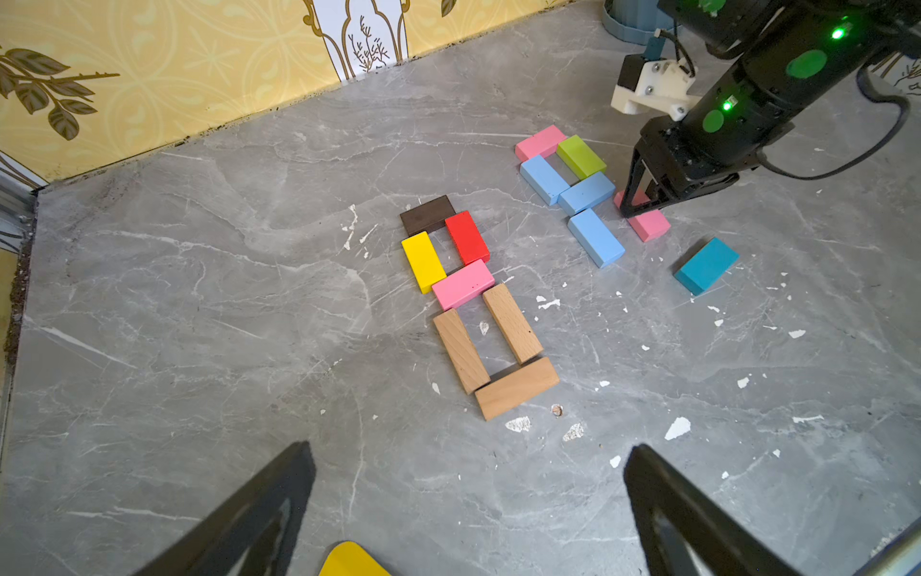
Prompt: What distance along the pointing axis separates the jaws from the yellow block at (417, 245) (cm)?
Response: 26.7 cm

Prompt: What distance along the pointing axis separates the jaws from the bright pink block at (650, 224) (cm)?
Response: 27.2 cm

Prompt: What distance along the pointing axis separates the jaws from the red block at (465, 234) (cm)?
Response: 27.4 cm

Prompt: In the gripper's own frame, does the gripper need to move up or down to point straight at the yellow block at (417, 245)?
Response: down

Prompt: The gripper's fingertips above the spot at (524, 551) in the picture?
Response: yes

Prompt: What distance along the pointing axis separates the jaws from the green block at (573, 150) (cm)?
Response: 35.5 cm

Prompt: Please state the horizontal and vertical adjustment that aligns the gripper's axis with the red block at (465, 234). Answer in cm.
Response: right: 0.3 cm and down: 3.3 cm

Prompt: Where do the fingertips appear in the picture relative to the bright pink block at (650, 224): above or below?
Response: below

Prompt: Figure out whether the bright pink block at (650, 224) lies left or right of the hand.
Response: right

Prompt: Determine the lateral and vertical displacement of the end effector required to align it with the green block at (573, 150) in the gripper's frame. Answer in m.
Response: right: 0.136 m and up: 0.039 m

